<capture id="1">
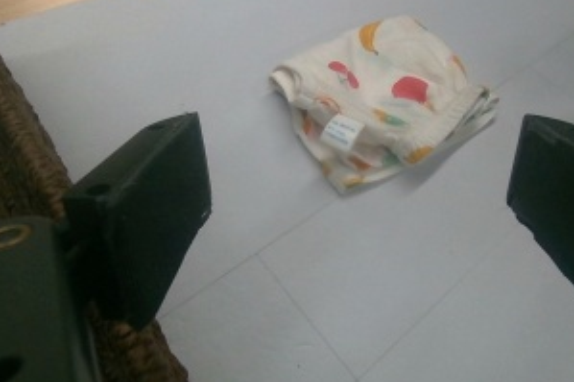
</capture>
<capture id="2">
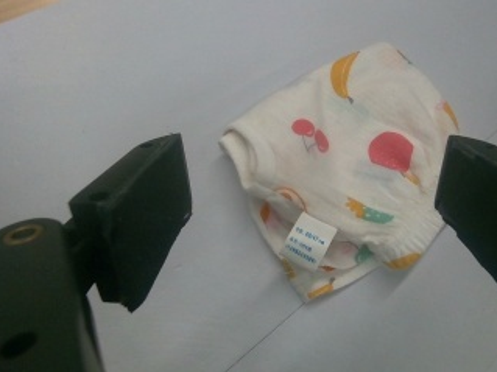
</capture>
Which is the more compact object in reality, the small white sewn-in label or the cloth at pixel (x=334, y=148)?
The small white sewn-in label.
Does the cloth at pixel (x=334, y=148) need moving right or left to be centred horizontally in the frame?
Left.
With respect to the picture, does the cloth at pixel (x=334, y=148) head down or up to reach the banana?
Up.
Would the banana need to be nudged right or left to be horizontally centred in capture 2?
Left.
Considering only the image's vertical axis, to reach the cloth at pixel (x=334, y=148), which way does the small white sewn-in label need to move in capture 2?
Up.
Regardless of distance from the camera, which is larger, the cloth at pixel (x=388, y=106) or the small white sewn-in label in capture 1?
The cloth.
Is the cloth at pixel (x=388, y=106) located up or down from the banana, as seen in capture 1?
Down.
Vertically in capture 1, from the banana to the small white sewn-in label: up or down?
Down.
